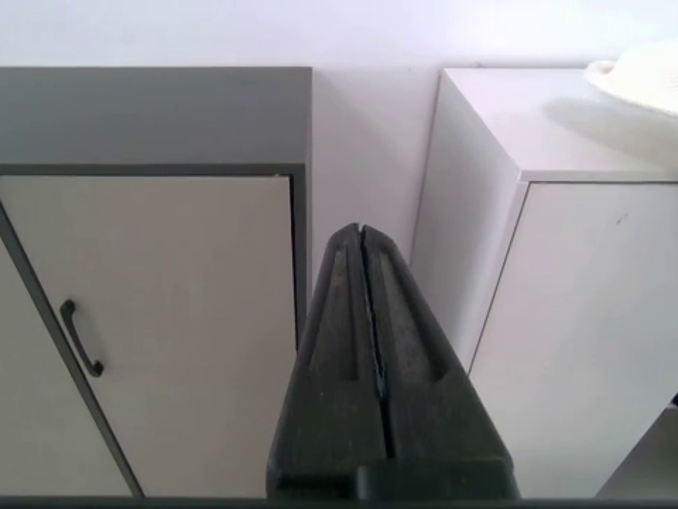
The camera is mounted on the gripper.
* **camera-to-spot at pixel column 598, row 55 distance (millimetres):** 598
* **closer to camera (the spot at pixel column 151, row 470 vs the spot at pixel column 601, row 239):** spot at pixel column 601, row 239
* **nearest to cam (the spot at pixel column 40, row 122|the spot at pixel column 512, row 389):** spot at pixel column 40, row 122
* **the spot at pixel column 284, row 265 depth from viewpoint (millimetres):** 419
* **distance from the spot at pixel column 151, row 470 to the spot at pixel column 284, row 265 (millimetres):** 418
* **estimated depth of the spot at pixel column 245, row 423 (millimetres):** 573
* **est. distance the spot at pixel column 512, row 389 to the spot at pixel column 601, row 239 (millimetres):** 211
